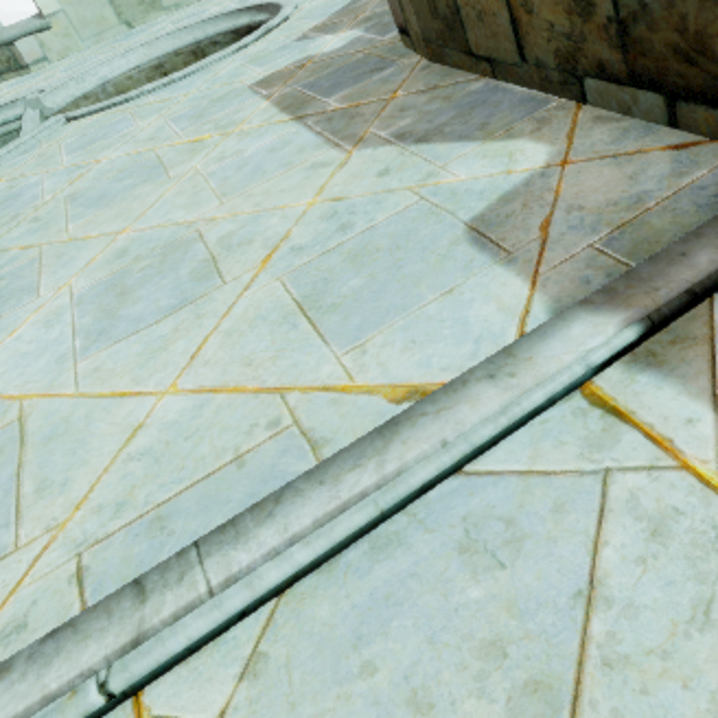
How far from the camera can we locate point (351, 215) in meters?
3.07

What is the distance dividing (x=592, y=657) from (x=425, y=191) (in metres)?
2.07

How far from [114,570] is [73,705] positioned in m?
0.39

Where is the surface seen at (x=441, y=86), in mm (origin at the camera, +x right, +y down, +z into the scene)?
(487, -1630, 3947)

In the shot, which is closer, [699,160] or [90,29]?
[699,160]

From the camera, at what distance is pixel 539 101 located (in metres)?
3.26

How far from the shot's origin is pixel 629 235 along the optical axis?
220 centimetres

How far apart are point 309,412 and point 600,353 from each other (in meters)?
0.87

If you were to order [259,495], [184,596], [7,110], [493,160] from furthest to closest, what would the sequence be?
[7,110] > [493,160] > [259,495] > [184,596]

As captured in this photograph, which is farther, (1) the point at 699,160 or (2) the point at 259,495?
(1) the point at 699,160

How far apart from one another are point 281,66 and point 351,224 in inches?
134

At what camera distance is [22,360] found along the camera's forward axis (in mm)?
3164

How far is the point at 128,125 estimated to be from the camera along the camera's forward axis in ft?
19.5

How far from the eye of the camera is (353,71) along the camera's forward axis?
4.86m

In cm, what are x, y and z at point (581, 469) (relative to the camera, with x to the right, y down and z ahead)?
(51, 24, 163)

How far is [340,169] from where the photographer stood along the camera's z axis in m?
3.52

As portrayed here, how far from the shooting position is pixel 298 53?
5.91 meters

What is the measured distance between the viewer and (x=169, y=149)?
492 cm

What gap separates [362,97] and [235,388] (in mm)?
2635

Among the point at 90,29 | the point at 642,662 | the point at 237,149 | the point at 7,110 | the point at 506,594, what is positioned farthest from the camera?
the point at 90,29

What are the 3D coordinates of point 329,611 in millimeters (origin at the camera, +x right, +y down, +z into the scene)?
(-55, 527, 1641)

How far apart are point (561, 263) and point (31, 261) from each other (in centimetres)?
314
